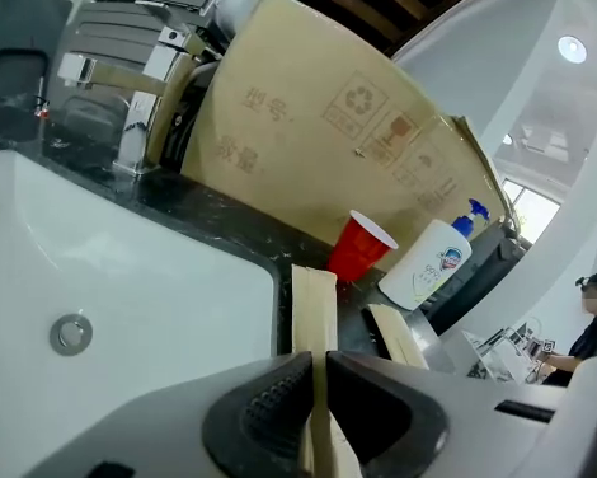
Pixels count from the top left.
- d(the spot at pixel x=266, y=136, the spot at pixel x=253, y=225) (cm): 11.6
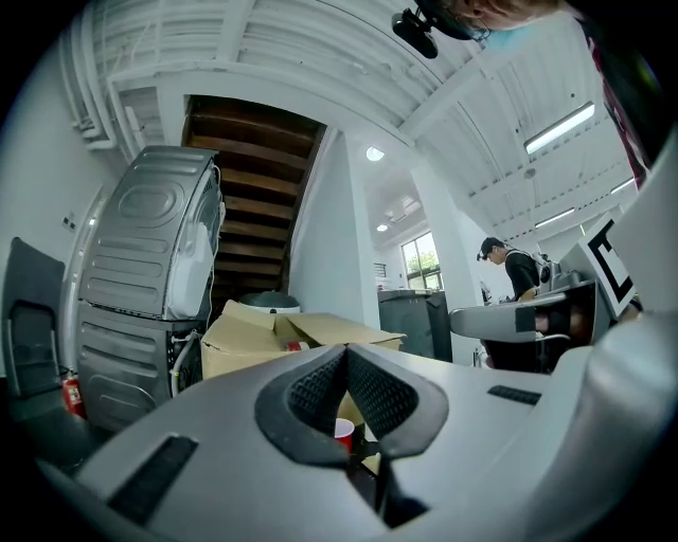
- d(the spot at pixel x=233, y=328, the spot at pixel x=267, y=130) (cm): 152.0
